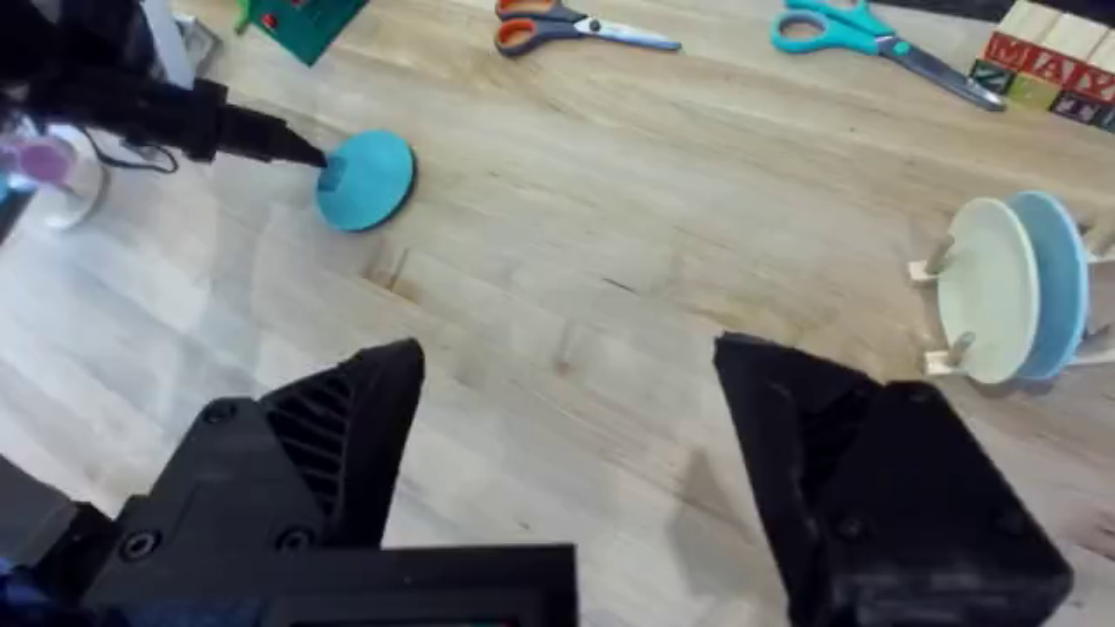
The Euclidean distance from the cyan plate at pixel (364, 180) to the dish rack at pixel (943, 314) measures 54.0 cm.
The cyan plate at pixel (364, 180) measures 11.7 cm across.
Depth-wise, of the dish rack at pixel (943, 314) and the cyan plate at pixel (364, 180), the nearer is the dish rack.
